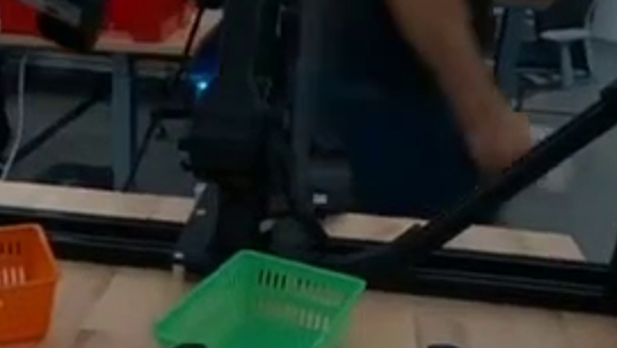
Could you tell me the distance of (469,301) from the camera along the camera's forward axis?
71.5 centimetres

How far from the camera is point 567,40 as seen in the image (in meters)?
3.886

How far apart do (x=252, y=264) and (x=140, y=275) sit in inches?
5.18

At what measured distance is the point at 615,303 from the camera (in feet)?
2.326

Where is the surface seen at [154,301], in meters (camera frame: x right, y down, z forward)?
(-0.142, 0.116, 0.663)

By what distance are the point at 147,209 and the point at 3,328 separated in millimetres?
299

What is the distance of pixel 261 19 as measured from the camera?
651 mm

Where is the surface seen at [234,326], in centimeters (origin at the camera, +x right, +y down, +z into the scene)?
(-6.4, 13.0, 62.1)

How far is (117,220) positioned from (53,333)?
197 millimetres

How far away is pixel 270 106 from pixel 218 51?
0.066 meters

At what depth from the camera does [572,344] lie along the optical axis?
2.143ft

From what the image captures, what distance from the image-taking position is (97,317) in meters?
0.628

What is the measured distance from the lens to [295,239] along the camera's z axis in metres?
0.739

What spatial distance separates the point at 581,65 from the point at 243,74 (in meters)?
3.599

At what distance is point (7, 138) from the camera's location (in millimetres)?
3340

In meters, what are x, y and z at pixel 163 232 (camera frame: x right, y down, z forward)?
(-0.153, 0.062, 0.768)

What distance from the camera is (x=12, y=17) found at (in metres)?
2.223
